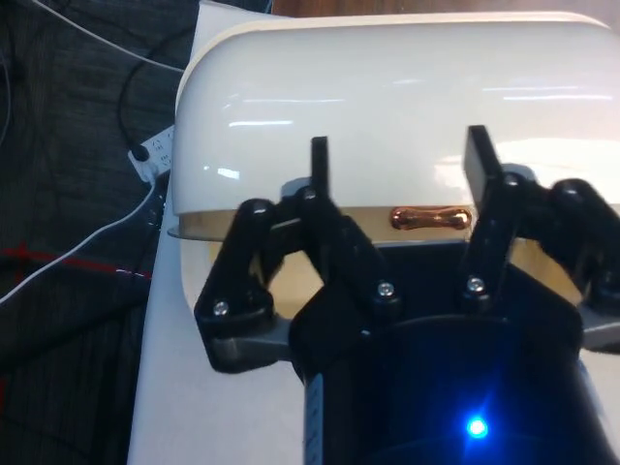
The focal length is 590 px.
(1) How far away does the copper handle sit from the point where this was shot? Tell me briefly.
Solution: It's about 31.2 cm away.
